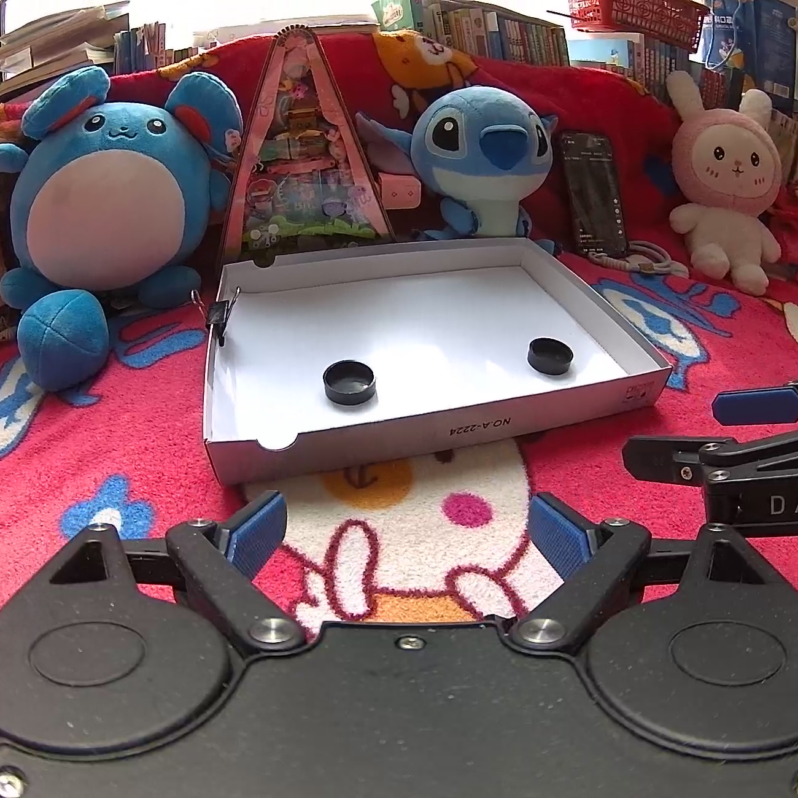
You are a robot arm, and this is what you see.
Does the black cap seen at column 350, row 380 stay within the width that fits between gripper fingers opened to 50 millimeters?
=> Yep
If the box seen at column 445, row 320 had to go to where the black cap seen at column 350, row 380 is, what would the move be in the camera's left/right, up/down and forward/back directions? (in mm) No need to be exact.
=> left by 68 / down by 51 / back by 77
